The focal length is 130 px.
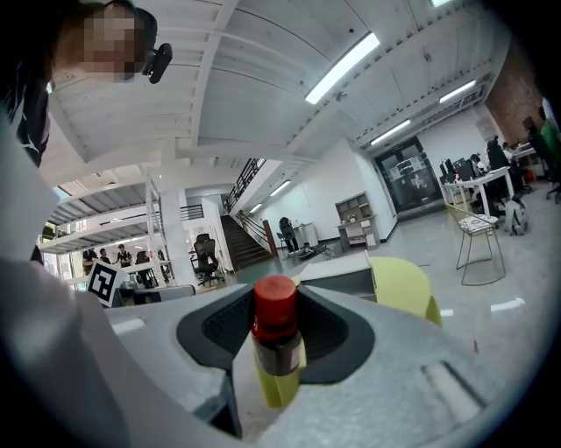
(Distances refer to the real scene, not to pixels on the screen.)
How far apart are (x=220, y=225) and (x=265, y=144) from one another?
2.571m

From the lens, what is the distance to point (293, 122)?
7.357 feet

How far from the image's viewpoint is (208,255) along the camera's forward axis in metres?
2.728

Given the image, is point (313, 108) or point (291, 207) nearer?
point (313, 108)

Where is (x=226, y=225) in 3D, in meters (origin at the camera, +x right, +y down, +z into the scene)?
(-1.956, 0.137, 4.771)

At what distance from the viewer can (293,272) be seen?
2.318 meters

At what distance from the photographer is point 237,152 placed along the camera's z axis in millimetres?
2335

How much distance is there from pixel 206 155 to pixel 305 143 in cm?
232.7

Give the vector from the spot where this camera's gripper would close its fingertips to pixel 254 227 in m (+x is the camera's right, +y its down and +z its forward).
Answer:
(-0.855, 0.171, 4.559)

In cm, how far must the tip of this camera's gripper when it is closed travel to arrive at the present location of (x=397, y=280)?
42.6

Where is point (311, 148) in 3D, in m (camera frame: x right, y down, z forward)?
(0.892, -2.000, 3.279)

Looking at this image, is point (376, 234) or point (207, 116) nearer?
point (207, 116)

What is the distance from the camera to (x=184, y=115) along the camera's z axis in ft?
4.443

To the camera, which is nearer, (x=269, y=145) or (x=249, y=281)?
(x=249, y=281)

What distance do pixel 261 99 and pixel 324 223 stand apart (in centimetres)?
349.1

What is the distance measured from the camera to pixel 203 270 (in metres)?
2.553

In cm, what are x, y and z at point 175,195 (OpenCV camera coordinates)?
(-144.3, -36.7, 156.7)

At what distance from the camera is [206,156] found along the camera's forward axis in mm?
2103

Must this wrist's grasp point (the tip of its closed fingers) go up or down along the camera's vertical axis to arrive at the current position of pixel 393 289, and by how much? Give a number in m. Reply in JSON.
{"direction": "down", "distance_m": 0.133}

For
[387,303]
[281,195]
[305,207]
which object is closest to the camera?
[387,303]

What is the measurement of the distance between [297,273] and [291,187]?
10.975 feet

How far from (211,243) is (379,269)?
3158mm

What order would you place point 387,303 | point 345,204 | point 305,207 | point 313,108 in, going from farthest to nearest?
point 305,207 > point 345,204 > point 313,108 > point 387,303

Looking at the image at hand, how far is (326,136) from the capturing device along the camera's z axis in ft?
9.475

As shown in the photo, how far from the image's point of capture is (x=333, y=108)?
182.7cm

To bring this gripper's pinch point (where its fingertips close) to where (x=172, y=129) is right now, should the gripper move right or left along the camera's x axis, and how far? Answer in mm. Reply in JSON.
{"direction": "left", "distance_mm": 1649}

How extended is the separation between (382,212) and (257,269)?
3610 mm
